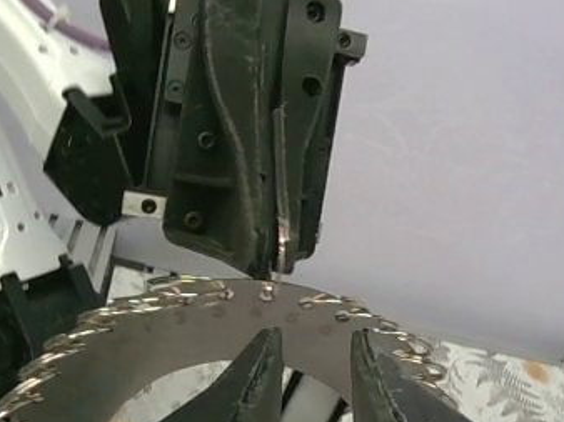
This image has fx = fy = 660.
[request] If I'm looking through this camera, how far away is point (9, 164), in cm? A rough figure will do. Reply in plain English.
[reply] Point (9, 164) has a depth from the camera of 50 cm.
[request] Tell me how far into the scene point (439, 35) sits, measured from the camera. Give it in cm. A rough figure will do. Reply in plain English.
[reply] The z-distance from the camera to point (439, 35) is 72 cm.
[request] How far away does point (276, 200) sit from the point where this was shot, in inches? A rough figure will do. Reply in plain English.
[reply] Point (276, 200) lies at roughly 8 in from the camera.
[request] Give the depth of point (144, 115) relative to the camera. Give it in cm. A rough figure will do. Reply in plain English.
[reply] Point (144, 115) has a depth from the camera of 35 cm.
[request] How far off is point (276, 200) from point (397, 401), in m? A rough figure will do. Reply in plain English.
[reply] In the real scene, point (397, 401) and point (276, 200) are separated by 0.10 m, point to point.
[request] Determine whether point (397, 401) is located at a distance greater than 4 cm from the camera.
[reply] Yes.
